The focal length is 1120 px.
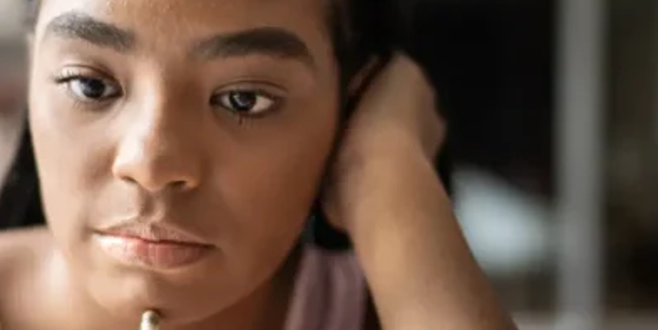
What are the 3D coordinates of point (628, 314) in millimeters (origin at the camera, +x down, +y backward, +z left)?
(123, -942, -247)

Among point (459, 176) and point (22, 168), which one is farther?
point (459, 176)

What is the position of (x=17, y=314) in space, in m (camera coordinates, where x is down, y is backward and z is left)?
(0.06, -0.45, 0.13)

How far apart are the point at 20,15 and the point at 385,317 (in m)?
0.19

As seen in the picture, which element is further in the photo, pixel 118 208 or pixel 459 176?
pixel 459 176

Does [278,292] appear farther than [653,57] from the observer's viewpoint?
No

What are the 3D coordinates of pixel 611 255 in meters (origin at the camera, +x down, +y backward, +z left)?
(0.09, -1.13, -0.28)

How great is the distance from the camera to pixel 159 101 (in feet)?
1.27

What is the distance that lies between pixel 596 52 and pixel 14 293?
3.48 feet

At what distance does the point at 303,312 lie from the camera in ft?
1.54

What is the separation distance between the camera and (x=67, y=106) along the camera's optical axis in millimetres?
408

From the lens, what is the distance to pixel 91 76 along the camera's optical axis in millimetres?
399

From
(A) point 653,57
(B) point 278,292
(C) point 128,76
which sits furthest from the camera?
(A) point 653,57

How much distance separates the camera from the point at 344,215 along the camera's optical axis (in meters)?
0.45

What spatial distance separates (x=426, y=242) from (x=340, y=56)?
0.26ft

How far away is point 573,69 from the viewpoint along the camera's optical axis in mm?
1387

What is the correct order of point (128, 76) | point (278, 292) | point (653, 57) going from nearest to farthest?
point (128, 76), point (278, 292), point (653, 57)

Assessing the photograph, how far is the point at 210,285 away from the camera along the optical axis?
0.42m

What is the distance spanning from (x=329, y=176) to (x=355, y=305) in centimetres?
6

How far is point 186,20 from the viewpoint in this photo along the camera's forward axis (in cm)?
39

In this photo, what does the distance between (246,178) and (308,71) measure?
0.05 meters

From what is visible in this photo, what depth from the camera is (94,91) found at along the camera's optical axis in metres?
0.40

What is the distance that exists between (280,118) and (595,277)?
2.60ft
